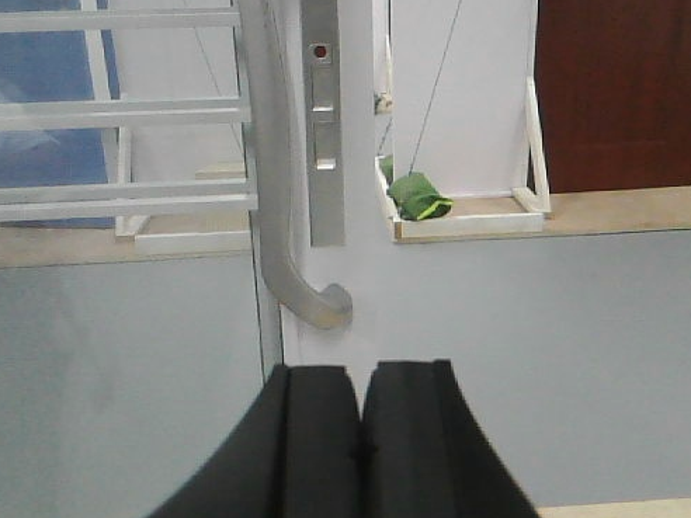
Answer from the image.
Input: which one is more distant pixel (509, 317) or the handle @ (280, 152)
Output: Pixel (509, 317)
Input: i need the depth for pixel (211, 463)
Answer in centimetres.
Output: 8.9 centimetres
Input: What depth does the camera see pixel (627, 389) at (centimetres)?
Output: 175.7 centimetres
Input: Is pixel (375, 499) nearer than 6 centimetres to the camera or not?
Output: No
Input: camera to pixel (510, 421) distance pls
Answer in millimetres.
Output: 1646 millimetres
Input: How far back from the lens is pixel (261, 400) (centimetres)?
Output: 10.3 centimetres
